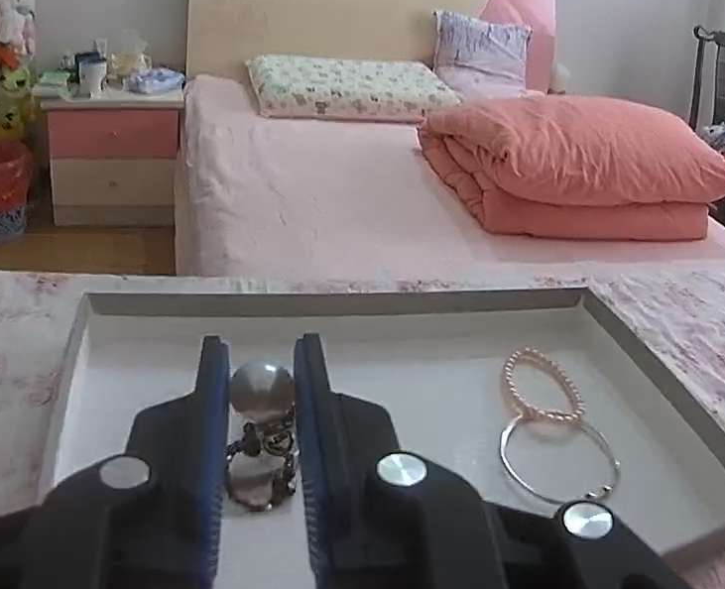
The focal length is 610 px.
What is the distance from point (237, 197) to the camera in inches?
49.58

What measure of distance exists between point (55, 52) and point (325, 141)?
3.711 ft

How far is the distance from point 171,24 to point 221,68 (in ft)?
0.840

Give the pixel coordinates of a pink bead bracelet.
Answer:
(538, 388)

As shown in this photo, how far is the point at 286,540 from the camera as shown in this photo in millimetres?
241

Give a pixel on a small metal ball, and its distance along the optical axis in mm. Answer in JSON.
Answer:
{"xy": [262, 388], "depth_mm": 124}

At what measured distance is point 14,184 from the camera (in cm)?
167.6

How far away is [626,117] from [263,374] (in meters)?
1.449

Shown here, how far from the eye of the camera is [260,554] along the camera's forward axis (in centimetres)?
23.2

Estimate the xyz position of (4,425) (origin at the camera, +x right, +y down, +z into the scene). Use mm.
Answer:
(-172, 71, 259)

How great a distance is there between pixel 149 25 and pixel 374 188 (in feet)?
3.898

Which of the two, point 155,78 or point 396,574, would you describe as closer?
point 396,574

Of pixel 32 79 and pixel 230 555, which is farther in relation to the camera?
pixel 32 79

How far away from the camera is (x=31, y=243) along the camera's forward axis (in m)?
1.765

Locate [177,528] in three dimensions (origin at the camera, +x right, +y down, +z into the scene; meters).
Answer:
(-0.022, 0.030, 0.071)

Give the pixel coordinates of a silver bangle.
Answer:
(559, 457)

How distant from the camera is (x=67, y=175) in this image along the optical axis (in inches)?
70.86

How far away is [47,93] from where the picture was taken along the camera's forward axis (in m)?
1.687

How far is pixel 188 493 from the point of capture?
75 mm

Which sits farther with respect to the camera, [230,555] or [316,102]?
[316,102]

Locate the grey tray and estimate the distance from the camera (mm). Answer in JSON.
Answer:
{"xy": [701, 432], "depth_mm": 298}
